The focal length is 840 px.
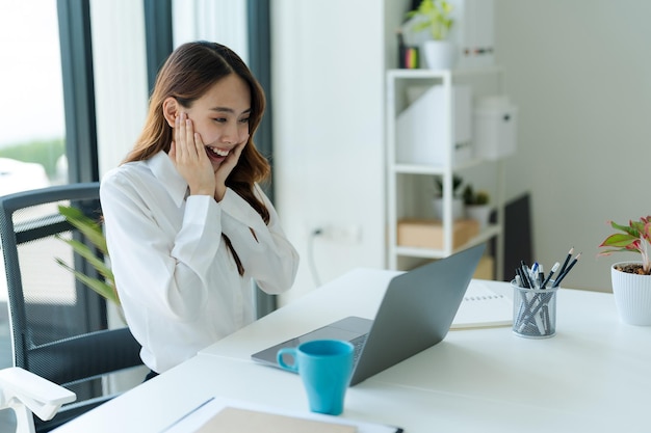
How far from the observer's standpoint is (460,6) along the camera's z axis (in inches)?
130

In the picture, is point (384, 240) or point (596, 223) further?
point (596, 223)

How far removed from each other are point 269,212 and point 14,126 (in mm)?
818

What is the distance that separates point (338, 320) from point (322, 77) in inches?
73.7

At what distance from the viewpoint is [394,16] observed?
3.33 m

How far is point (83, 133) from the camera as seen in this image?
2.58 meters

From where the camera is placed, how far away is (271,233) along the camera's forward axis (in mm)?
2045

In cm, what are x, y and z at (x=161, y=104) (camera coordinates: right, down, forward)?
(-36, -25, 187)

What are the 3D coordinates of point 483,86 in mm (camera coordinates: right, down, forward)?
(749, -618, 4016)

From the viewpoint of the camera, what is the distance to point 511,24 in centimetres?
422

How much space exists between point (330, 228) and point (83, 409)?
1795mm

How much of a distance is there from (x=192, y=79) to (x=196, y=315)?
0.51 m

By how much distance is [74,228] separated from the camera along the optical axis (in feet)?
6.31

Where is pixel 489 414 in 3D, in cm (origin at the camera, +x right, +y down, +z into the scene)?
(24, 29, 125)

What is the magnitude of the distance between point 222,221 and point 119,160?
3.21 feet

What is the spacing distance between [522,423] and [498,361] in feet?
0.86

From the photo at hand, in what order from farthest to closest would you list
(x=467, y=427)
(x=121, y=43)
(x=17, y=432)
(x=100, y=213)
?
(x=121, y=43) > (x=100, y=213) > (x=17, y=432) > (x=467, y=427)

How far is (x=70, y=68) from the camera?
8.27 ft

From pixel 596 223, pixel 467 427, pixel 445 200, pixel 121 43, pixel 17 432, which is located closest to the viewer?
pixel 467 427

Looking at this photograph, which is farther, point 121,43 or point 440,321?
point 121,43

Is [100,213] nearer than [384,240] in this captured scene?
Yes

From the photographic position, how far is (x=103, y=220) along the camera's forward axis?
192 cm

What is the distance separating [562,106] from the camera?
165 inches
